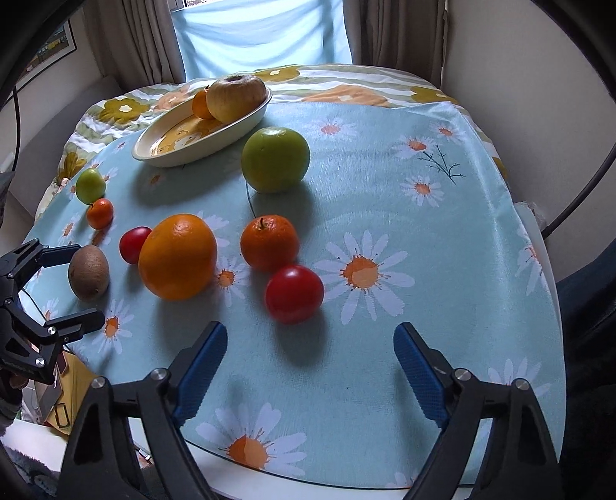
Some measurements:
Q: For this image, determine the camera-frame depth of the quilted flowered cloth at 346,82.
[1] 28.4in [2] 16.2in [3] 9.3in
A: 1
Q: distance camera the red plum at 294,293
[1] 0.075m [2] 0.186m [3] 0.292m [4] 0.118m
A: 4
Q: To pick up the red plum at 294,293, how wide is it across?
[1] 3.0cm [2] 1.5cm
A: 1
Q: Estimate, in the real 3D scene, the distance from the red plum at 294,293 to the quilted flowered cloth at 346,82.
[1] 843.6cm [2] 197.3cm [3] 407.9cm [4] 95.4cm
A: 4
